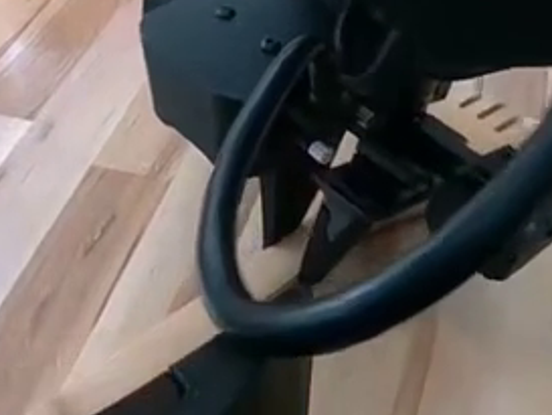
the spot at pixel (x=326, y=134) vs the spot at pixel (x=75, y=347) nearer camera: the spot at pixel (x=326, y=134)
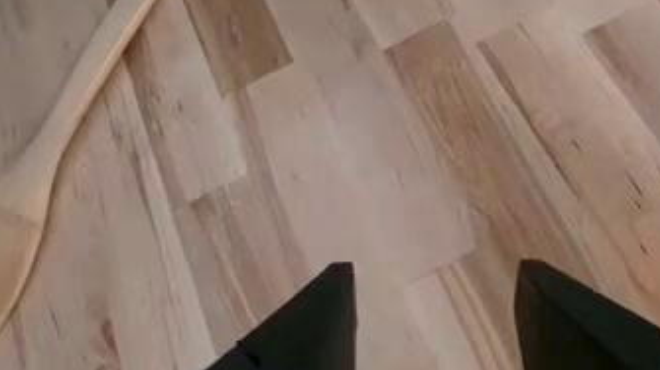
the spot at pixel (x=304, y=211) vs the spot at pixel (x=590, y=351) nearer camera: the spot at pixel (x=590, y=351)
